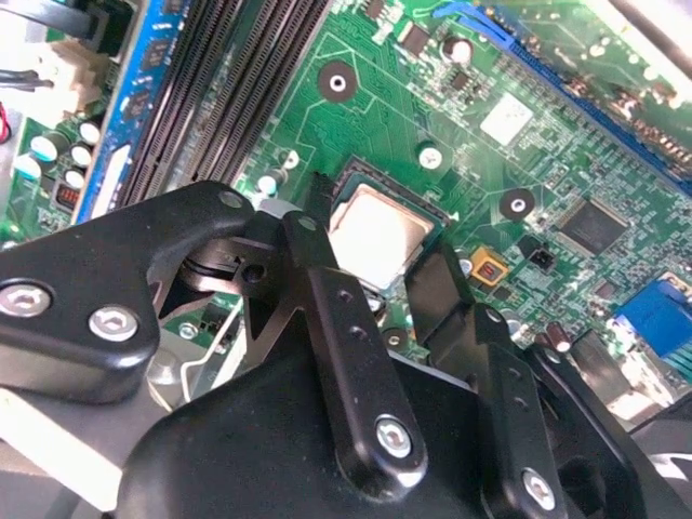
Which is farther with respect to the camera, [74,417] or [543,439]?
[543,439]

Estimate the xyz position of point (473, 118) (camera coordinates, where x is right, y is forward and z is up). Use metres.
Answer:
(0.041, 0.136, 0.044)

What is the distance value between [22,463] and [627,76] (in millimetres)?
116

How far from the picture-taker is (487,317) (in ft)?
0.400

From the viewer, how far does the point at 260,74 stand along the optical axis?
0.125 meters

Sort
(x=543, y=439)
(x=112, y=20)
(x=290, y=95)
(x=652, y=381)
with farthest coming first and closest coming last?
(x=652, y=381), (x=290, y=95), (x=112, y=20), (x=543, y=439)

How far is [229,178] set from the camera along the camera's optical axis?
143 millimetres

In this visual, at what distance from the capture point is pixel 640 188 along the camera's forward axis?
147mm

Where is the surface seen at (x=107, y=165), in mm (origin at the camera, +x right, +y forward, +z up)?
(-67, 120, 25)

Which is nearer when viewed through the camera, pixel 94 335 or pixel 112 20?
pixel 94 335

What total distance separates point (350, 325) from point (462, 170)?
3.37 inches

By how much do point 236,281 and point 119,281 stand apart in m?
0.038

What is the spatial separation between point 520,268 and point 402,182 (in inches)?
2.32

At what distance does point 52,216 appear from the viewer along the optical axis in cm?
15.7

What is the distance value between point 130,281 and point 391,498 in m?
0.054

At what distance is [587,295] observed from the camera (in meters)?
0.170

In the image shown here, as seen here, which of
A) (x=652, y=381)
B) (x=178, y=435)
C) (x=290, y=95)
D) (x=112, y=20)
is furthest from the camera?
(x=652, y=381)

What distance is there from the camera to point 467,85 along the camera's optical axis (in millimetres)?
131

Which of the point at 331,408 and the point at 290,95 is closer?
the point at 331,408

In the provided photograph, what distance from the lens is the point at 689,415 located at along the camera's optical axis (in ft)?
0.404

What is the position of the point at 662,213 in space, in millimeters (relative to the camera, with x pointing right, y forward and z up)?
(114, 151, 15)

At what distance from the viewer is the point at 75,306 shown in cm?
6.4

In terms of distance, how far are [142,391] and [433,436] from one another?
5.1 centimetres
